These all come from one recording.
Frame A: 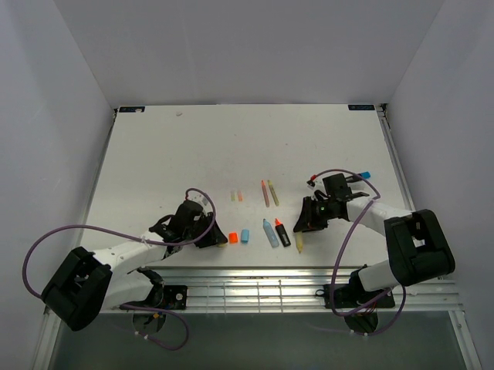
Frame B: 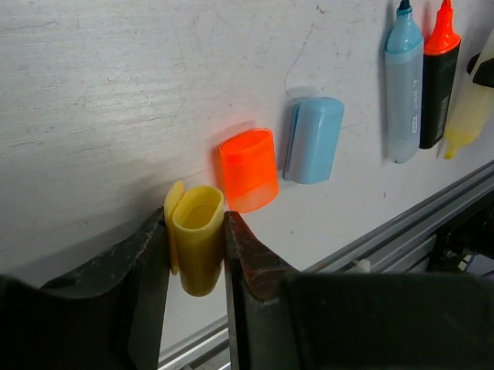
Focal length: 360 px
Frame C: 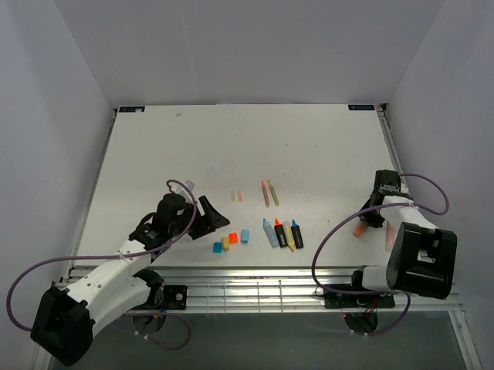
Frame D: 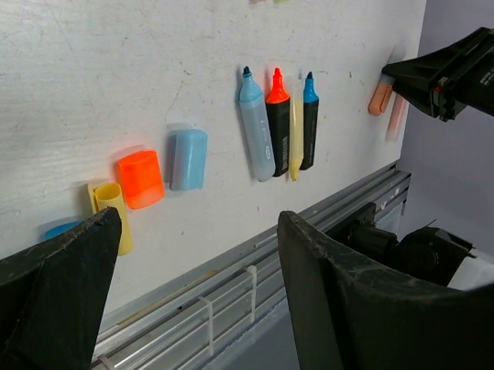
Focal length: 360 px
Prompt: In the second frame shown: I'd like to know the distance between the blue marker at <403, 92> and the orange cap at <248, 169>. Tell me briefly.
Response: It comes to 118 mm.

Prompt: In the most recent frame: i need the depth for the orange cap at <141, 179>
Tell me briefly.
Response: About 220 mm.

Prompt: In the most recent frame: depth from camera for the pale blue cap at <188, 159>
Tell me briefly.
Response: It's about 240 mm away.

